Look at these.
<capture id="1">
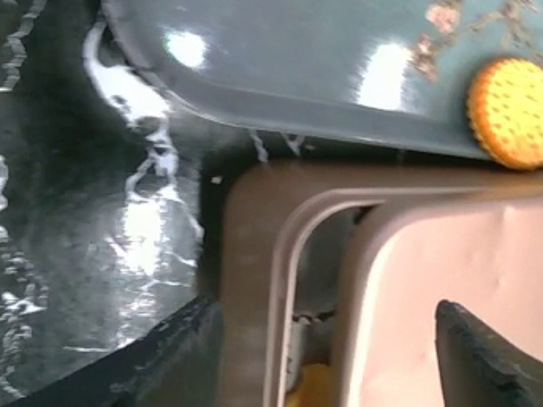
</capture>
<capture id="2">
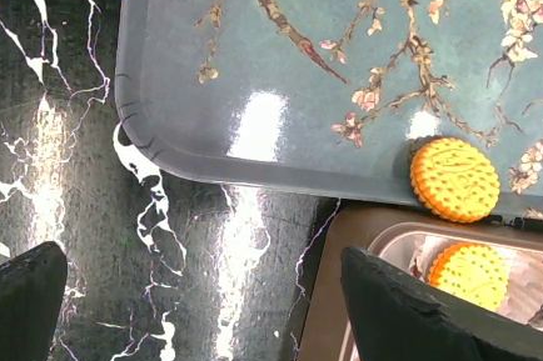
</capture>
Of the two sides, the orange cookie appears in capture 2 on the right.
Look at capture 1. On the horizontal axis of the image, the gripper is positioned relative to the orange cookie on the left.
